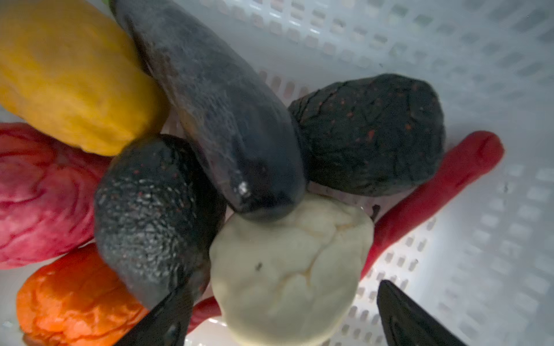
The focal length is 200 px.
Question: How does the arm need to move the fingertips, in the gripper frame, to reach the red strip? (in centimeters) Number only. Count right and up and forward as positive.
Answer: [9.7, 2.7, 4.3]

Question: Estimate how far from the lens the cream ball is. (in centimeters) Number only.
Answer: 7.8

Question: How far do I shift left or right to line up with the cream ball? (in centimeters) Number only. Count right as positive.
Answer: 0.3

Question: Vertically, in the tool's frame, how far is it from the tool tip's line to the cream ball? (in centimeters) Number only. Use signs: + is up.
Answer: 2.3

